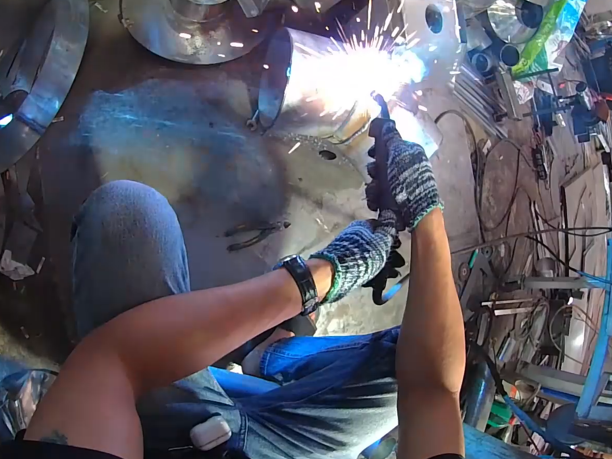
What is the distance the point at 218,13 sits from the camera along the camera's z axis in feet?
2.32

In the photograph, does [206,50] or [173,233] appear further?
[206,50]

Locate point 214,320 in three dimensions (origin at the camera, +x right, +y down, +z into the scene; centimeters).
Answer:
(-8.4, 8.6, 27.9)

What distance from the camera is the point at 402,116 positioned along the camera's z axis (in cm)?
56.6

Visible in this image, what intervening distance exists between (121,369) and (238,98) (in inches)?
28.36

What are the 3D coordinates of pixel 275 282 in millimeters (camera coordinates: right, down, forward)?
(-31, 54, 321)

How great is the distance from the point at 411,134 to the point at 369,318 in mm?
616

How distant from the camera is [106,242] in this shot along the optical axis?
0.26 metres

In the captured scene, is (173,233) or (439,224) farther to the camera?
(439,224)

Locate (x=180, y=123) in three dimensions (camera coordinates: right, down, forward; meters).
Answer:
(-0.305, -0.256, 0.701)

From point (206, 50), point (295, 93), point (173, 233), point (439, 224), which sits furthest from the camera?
point (206, 50)

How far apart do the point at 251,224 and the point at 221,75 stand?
404 millimetres

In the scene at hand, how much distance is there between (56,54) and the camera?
0.51 meters

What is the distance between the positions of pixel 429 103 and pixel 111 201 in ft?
3.79

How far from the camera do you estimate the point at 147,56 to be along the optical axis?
652mm

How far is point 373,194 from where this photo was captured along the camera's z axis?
44.9 cm

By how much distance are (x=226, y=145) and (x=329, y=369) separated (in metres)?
0.57

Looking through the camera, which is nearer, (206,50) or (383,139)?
(383,139)

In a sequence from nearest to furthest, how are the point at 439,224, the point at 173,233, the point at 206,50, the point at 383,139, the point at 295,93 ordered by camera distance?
1. the point at 173,233
2. the point at 439,224
3. the point at 383,139
4. the point at 295,93
5. the point at 206,50

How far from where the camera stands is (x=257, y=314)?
0.996ft

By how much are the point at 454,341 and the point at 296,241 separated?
542mm

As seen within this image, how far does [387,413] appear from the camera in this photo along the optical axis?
0.43m

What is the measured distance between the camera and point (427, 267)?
1.268ft
